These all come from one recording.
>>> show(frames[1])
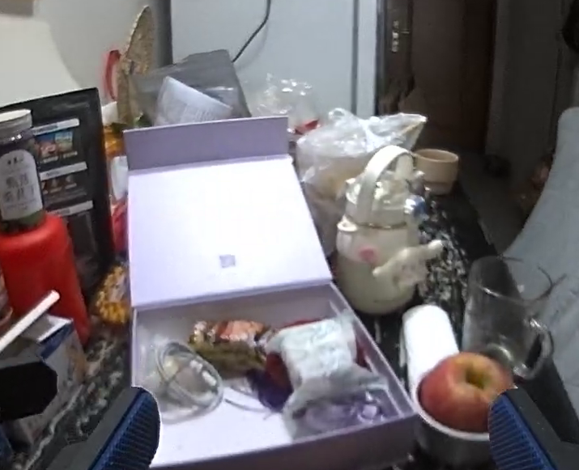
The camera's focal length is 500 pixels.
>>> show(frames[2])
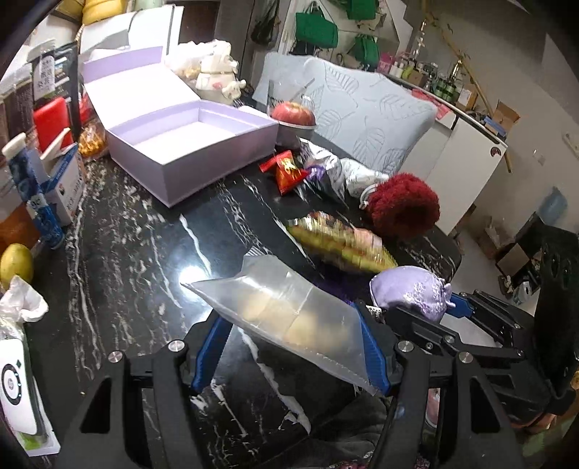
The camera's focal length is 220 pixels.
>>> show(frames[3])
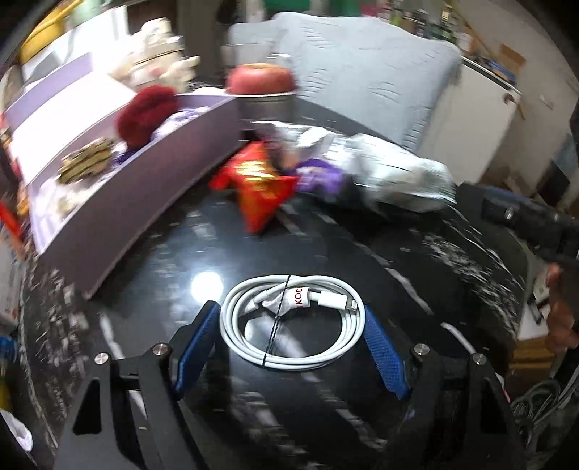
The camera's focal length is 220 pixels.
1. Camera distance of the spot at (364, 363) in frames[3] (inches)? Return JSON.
{"result_in": 4.2}
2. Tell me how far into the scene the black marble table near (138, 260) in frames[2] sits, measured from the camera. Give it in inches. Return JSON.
{"result_in": 7.1}
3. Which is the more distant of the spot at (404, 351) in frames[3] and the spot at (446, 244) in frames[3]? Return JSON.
{"result": "spot at (446, 244) in frames[3]"}
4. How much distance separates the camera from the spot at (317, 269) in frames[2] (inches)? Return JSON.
{"result_in": 8.6}
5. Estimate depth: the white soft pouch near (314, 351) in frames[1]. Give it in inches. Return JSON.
{"result_in": 16.4}
